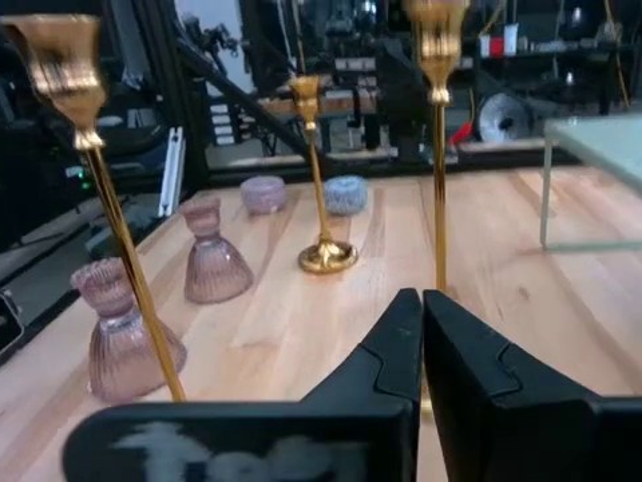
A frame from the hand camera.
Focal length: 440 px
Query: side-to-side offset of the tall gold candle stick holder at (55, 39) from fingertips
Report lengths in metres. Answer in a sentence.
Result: The arm's lateral step to align the jaws with the tall gold candle stick holder at (55, 39) is 0.122 metres left.
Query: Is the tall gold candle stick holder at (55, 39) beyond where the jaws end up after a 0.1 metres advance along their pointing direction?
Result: no
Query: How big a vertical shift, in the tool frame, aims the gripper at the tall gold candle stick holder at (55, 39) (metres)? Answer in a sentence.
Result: On the wrist cam picture, the tall gold candle stick holder at (55, 39) is away from where the fingers aim, vertically, by 0.068 metres up.
